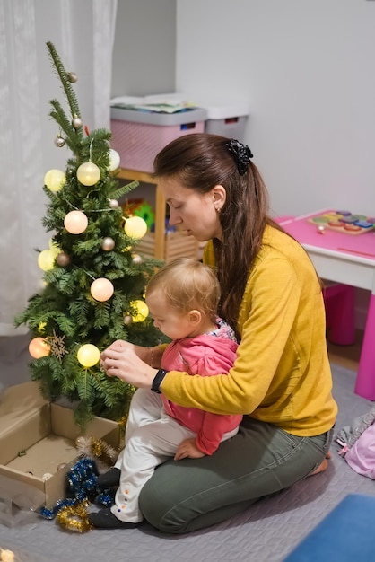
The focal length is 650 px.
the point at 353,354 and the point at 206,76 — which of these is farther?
the point at 206,76

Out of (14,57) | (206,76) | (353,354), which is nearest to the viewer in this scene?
(14,57)

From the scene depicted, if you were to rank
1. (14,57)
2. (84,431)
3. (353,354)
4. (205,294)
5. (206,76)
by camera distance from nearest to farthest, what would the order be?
(205,294) < (84,431) < (14,57) < (353,354) < (206,76)

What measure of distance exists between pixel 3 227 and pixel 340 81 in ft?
4.36

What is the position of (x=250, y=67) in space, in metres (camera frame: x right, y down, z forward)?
(0.26, -0.86, 2.65)

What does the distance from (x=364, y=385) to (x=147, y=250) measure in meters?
1.02

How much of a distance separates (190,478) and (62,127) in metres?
0.85

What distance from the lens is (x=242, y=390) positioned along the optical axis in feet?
4.22

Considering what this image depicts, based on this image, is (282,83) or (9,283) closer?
(9,283)

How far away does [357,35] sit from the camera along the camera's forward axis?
92.0 inches

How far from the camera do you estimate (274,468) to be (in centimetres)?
145

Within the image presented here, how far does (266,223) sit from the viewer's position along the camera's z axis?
1.42 meters

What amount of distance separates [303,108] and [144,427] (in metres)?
1.58

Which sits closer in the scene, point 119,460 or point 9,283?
point 119,460

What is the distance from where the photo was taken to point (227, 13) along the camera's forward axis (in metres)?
2.66

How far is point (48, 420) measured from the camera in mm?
1751

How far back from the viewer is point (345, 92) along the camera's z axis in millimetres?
2418

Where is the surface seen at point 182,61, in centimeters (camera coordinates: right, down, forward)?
(-2, -96, 286)

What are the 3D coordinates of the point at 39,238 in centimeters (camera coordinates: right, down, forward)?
(-49, -14, 217)

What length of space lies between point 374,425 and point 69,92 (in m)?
1.15

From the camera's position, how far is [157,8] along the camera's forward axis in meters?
2.69

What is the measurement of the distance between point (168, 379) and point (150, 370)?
0.17ft

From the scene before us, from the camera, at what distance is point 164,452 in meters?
1.45
